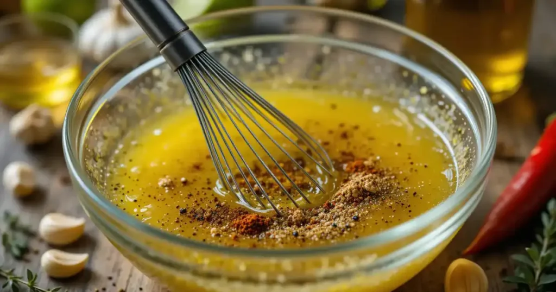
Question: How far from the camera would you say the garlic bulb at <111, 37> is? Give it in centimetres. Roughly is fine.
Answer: About 77 cm from the camera.

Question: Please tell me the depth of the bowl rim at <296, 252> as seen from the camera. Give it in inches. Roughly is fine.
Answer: Its depth is about 19 in.

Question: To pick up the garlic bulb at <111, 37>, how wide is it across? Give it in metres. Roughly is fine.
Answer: roughly 0.05 m

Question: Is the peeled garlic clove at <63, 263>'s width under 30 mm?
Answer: Yes.

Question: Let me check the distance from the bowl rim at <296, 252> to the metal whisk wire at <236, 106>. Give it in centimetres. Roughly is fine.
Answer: They're about 14 cm apart.

